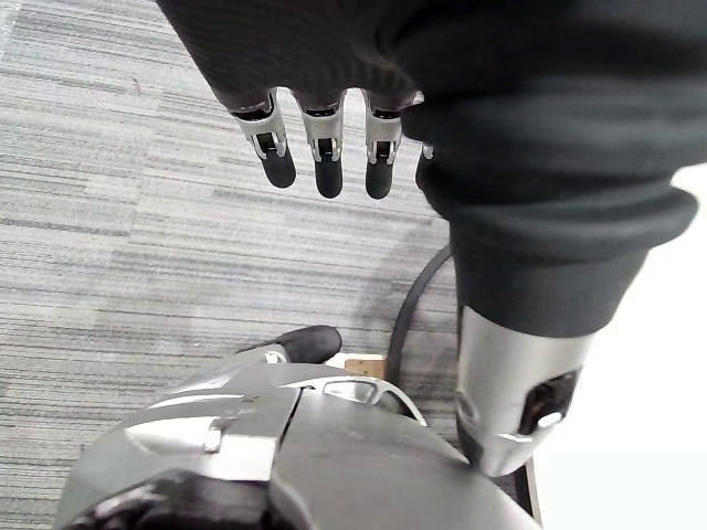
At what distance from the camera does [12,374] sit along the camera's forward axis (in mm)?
521

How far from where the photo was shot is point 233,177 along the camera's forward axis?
63.9 cm

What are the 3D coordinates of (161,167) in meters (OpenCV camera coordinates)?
(-0.374, -0.201, 0.621)

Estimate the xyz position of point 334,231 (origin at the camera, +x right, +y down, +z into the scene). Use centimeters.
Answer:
(-5.6, -8.6, 65.2)

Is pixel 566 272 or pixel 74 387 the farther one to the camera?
pixel 74 387

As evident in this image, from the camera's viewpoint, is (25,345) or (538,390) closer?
(538,390)

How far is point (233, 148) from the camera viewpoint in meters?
0.650

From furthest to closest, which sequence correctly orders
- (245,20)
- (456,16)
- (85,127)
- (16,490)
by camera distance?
1. (85,127)
2. (16,490)
3. (245,20)
4. (456,16)

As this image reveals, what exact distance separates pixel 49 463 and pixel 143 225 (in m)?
0.399

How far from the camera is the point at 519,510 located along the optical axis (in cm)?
9.2

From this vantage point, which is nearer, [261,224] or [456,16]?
[456,16]

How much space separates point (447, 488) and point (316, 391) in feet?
0.275

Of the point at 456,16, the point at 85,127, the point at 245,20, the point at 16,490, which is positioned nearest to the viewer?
the point at 456,16

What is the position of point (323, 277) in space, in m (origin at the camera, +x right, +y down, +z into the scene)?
(-0.076, 0.005, 0.631)

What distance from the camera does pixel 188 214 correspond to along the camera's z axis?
2.009ft

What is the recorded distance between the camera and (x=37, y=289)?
55.0 cm

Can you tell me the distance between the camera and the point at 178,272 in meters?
0.591

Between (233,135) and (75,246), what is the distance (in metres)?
0.339

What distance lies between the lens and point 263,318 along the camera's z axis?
0.599m

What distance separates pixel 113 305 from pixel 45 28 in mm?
578

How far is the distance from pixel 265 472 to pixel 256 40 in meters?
0.114

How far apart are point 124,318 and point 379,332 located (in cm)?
44.0

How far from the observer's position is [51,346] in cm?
53.8
